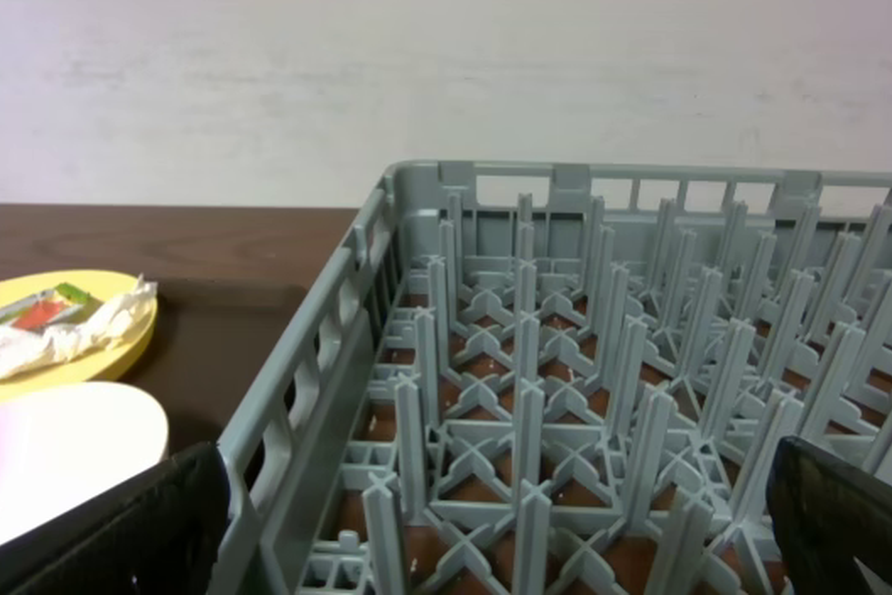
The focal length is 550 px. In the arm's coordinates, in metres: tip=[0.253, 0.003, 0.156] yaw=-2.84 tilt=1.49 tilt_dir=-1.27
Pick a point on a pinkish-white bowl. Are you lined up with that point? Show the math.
Pinkish-white bowl: at (70, 440)
Where the gripper would land if it went straight down: below the picture
Offset right in the picture ≈ -0.219 m
Offset up in the picture ≈ 0.141 m
Picture right, in the arm's axes = (cos(yaw), sin(yaw)) = (cos(-2.84), sin(-2.84)) = (-0.955, -0.297)
Picture up, in the arm's axes = (-sin(yaw), cos(yaw)) = (0.297, -0.955)
Move = offset right × picture right + offset up × picture up = -0.219 × (-0.955, -0.297) + 0.141 × (0.297, -0.955) = (0.251, -0.070) m
Target = tip + move = (0.253, 0.003) + (0.251, -0.070) = (0.504, -0.067) m
Distance to move = √(0.251² + (-0.070)²) = 0.261 m
Lined up (within 0.02 m)? 0.261 ≥ 0.02, so no
